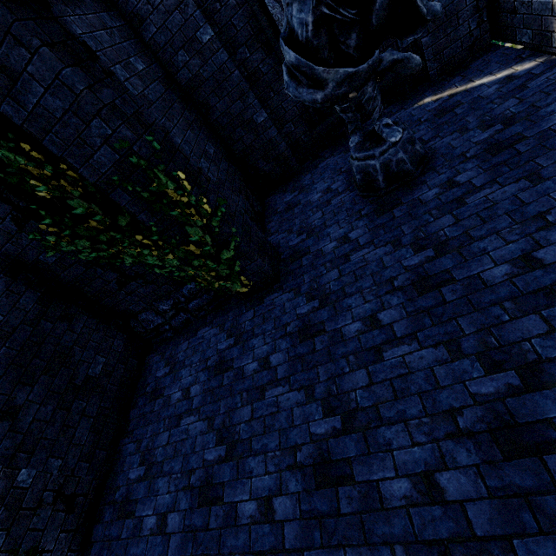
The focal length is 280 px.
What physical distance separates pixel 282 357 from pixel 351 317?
3.34 feet

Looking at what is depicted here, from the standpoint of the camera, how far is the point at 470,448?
2.06 meters

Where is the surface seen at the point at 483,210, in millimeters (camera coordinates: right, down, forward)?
(2302, -754, 3115)

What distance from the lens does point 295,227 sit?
16.9 feet

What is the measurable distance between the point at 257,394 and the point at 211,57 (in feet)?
18.0

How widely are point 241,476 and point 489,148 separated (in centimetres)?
493

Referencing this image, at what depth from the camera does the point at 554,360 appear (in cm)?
207

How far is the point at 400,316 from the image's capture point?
2.97 meters

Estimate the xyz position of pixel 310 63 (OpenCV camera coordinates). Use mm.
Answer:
(366, -2409, 3127)

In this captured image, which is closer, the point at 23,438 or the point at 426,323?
the point at 426,323

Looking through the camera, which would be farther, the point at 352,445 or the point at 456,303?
the point at 456,303

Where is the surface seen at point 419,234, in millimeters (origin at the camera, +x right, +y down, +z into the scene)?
(1744, -531, 3434)

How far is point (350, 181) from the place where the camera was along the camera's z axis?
16.3 ft

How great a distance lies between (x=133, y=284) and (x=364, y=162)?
13.9 ft

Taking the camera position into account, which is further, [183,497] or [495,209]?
[183,497]

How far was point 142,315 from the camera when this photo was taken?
529 cm

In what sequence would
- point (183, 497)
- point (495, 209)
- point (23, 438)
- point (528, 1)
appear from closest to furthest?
point (495, 209), point (183, 497), point (23, 438), point (528, 1)

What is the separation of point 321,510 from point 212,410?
1.88 meters

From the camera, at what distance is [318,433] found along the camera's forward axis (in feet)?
9.09

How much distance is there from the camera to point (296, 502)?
2531mm

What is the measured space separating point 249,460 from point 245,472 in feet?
0.36

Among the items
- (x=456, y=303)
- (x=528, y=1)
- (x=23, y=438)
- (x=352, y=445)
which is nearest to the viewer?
(x=352, y=445)

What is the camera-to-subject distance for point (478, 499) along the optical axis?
190cm
